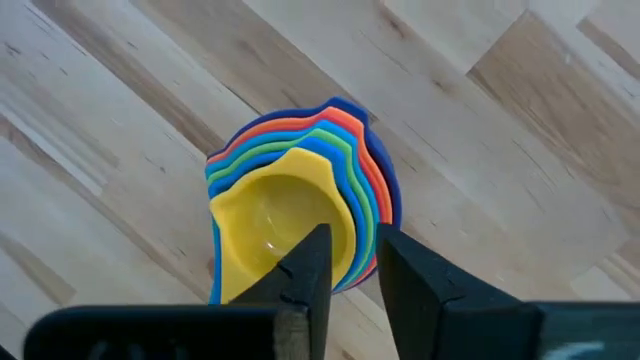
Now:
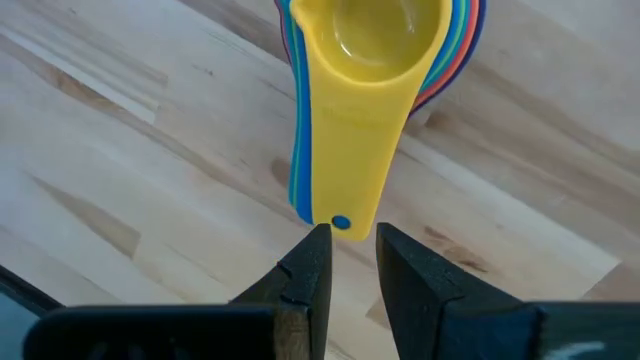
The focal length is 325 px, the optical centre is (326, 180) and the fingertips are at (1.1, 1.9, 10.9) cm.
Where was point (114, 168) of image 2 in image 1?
[56, 225]
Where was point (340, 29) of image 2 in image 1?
[270, 213]
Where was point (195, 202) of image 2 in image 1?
[131, 276]
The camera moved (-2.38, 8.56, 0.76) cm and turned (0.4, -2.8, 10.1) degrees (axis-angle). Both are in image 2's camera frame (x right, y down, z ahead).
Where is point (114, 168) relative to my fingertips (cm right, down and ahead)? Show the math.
In image 1: (56, 225)
Lens distortion: small
With the camera's turn undone = (56, 225) rotated by (-0.4, 2.8, -10.1) degrees = (93, 269)
Shift in y = 269 − 168 = 101 px
Pixels from centre = 269 − 180 = 89 px
Depth = (focal length × move down − pixels from centre × move ahead) ÷ shift = (325 × 8.56 − 89 × 0.76) ÷ 101 = (2782 − 67.64) ÷ 101 = 2714.36 ÷ 101 = 26.9 cm
Right of the camera ≈ -17.8 cm
Down from the camera ≈ -1.0 cm
From the fingertips = (right, down, depth) − fingertips = (-17.8, -1.0, 26.9) − (1.1, 1.9, 10.9) = (-18.9, -2.9, 16.0) cm
Would the fingertips close on that exact spot? no
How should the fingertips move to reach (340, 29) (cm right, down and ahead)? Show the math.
In image 1: (270, 213)
Lens distortion: small
With the camera's turn undone = (270, 213) rotated by (-0.4, 2.8, -10.1) degrees = (293, 223)
Shift in y = 223 − 29 = 194 px
Pixels from centre = 223 − 180 = 43 px
Depth = (focal length × move down − pixels from centre × move ahead) ÷ shift = (325 × 8.56 − 43 × 0.76) ÷ 194 = (2782 − 32.68) ÷ 194 = 2749.32 ÷ 194 = 14.2 cm
Right of the camera = (x − centre x) × depth ÷ focal length = (340 − 326) × 14.2 ÷ 325 = 0.6 cm
Down from the camera = (y − centre y) × depth ÷ focal length = (29 − 180) × 14.2 ÷ 325 = -6.6 cm
From the fingertips = (right, down, depth) − fingertips = (0.6, -6.6, 14.2) − (1.1, 1.9, 10.9) = (-0.5, -8.5, 3.3) cm
Would the fingertips close on that exact spot? no
